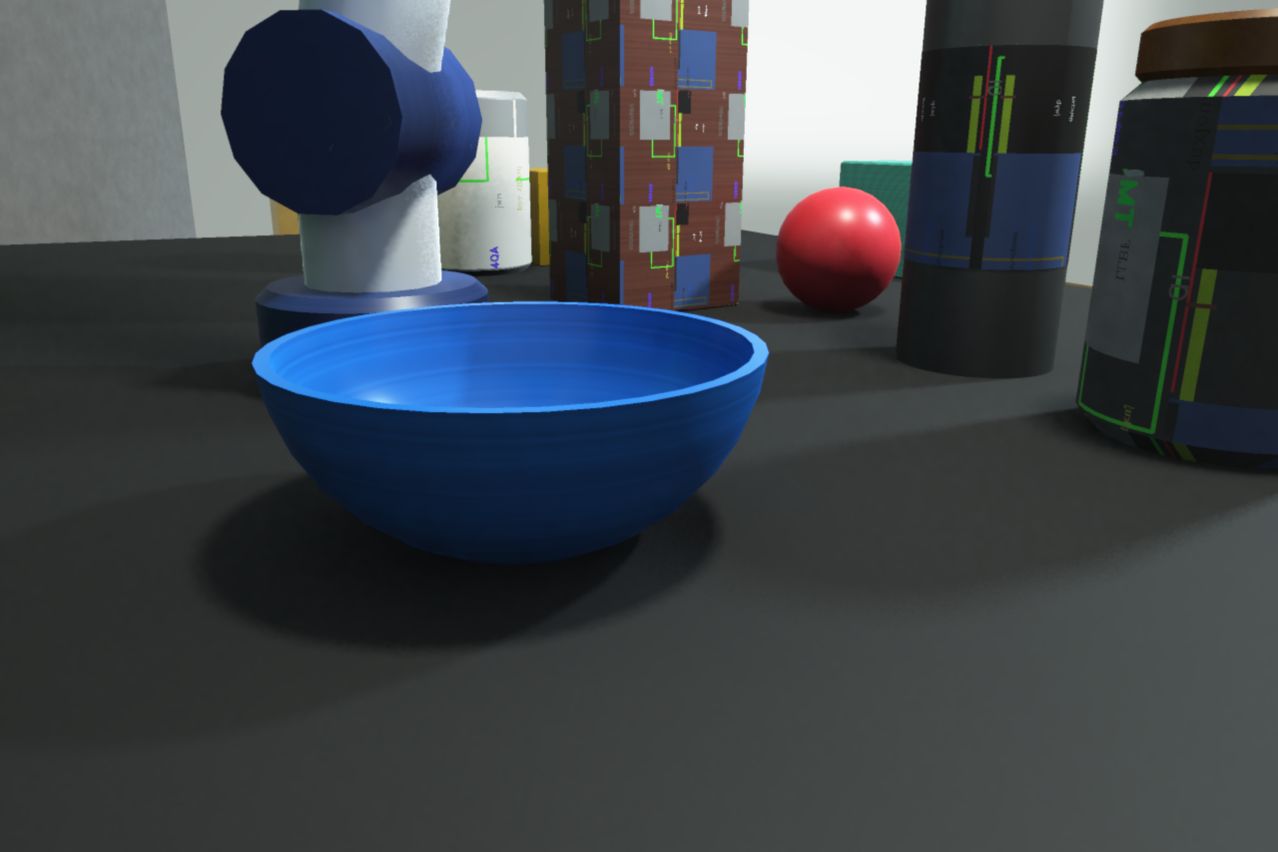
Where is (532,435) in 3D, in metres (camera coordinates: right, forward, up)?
(-0.018, 0.159, -0.002)

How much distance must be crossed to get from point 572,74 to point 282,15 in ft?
0.649

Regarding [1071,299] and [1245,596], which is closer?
[1245,596]

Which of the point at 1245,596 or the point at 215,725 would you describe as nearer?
the point at 215,725

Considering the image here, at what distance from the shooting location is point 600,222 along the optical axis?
46.0 centimetres

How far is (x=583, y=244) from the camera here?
47.7 centimetres

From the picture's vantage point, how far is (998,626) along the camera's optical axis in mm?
174

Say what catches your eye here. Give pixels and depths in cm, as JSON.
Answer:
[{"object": "ball", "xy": [838, 249], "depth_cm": 44.5}]

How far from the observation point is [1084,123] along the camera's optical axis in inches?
13.23

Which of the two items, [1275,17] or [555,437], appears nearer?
[555,437]

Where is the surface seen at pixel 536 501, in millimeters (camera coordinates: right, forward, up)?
(-18, 167, -13)

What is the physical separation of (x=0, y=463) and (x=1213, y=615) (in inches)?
11.46

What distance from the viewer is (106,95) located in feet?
13.884

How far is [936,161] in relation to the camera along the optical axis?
0.344 metres

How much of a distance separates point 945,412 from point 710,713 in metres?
0.190

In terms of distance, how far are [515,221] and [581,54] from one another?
16.2cm

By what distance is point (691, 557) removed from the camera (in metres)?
0.201

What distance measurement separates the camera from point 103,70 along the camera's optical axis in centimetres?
420.6
